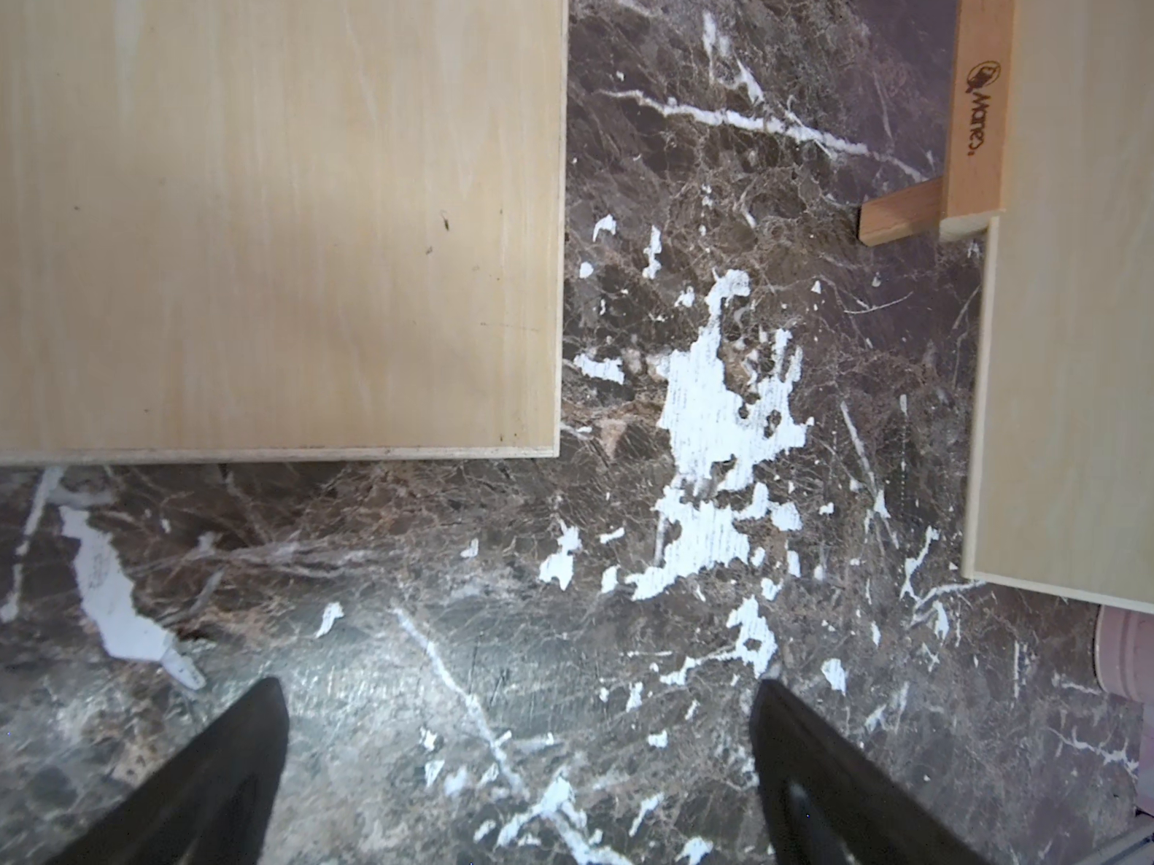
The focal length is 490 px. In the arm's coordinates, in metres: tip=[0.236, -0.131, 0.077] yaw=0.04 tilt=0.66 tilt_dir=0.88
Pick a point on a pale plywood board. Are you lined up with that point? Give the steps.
Pale plywood board: at (150, 261)
Going straight down, the gripper lands at: (416, 595)
Error right in the picture ≈ -0.069 m
Error up in the picture ≈ 0.089 m
Picture right, in the arm's axes = (cos(yaw), sin(yaw)) = (cos(0.04), sin(0.04)) = (0.999, 0.040)
Picture up, in the arm's axes = (-sin(yaw), cos(yaw)) = (-0.040, 0.999)
Move = error right × picture right + error up × picture up = -0.069 × (0.999, 0.040) + 0.089 × (-0.040, 0.999) = (-0.072, 0.086) m
New position = tip + move = (0.236, -0.131) + (-0.072, 0.086) = (0.164, -0.045) m
Distance to move = √((-0.072)² + 0.086²) = 0.112 m
Lined up (within 0.02 m)? 0.112 ≥ 0.02, so no
